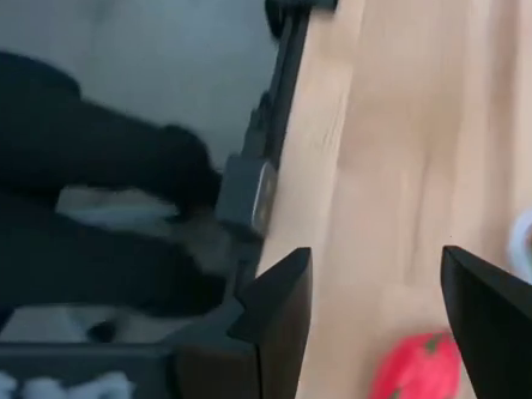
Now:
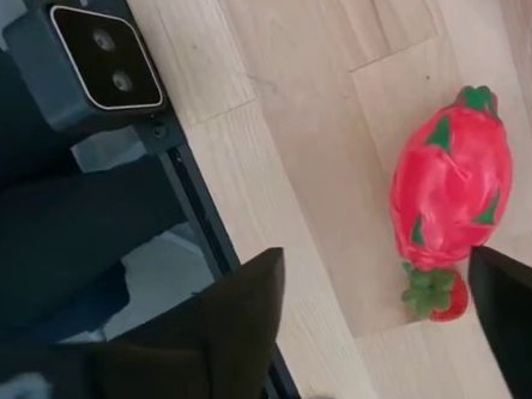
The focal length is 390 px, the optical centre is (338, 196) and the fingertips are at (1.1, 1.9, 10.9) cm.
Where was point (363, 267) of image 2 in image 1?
out of view
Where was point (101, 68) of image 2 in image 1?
[262, 202]
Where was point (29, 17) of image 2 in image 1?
[246, 159]
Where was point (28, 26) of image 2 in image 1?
[241, 162]
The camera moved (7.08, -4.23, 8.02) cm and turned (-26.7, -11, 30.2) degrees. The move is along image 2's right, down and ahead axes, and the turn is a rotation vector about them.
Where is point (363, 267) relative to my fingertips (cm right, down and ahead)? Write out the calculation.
In image 1: out of view, so can't triangulate
Depth ≈ 20.1 cm
Right of the camera = (x - centre x) * depth / focal length = (363 - 338) * 20.1 / 390 = 1.3 cm
Down from the camera = (y - centre y) * depth / focal length = (267 - 196) * 20.1 / 390 = 3.7 cm
From the fingertips = (right, down, depth) - fingertips = (1.3, 3.7, 20.1) - (1.1, 1.9, 10.9) = (0.2, 1.8, 9.2) cm
Between the fingers? no
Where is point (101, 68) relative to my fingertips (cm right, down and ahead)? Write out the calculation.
In image 1: (262, 202)
Lens distortion: small
Without the rotation = (262, 202) rotated by (26.7, 11, -30.2) degrees = (297, 40)
Parallax in x = 297 - 101 = 196 px
Pixels from centre = 297 - 338 = -41 px
Depth = (focal length * move right - pixels from centre * move ahead) / parallax = (390 * 7.08 - (-41) * 8.02) / 196 = (2761.2 - (-328.82)) / 196 = 3090.02 / 196 = 15.8 cm
Right of the camera = (x - centre x) * depth / focal length = (101 - 338) * 15.8 / 390 = -9.6 cm
Down from the camera = (y - centre y) * depth / focal length = (68 - 196) * 15.8 / 390 = -5.2 cm
From the fingertips = (right, down, depth) - fingertips = (-9.6, -5.2, 15.8) - (1.1, 1.9, 10.9) = (-10.7, -7.1, 4.9) cm
Between the fingers? no
